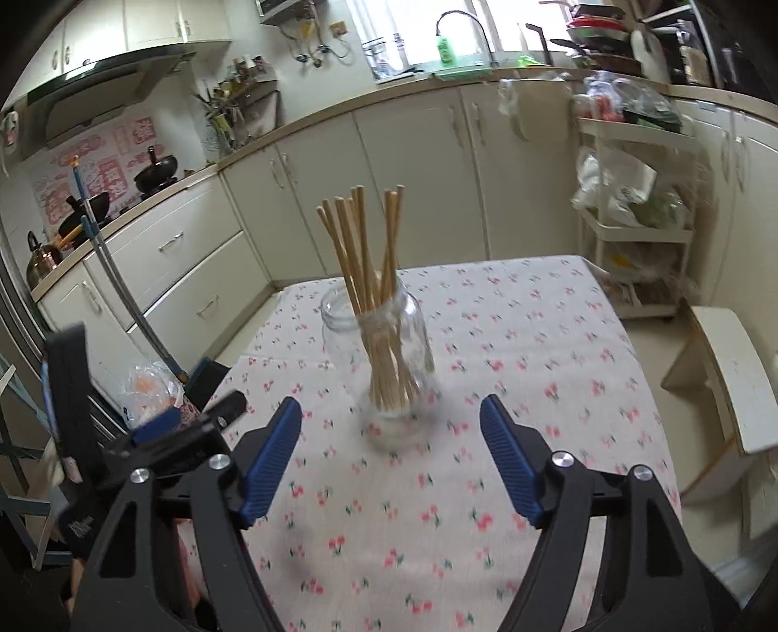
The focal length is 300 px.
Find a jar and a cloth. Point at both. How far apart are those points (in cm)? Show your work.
Jar: pixel (379, 349), depth ≈ 21.7 cm
Cloth: pixel (368, 540), depth ≈ 18.0 cm
Difference in the image plane ≈ 14.3 cm
Depth difference = 21.7 − 18.0 = 3.7 cm
Total distance = √(difference in the image plane² + depth difference²) = √(14.3² + 3.7²) = 14.8 cm
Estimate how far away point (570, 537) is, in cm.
4.5
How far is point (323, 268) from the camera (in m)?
1.37
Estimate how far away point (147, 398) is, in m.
0.59
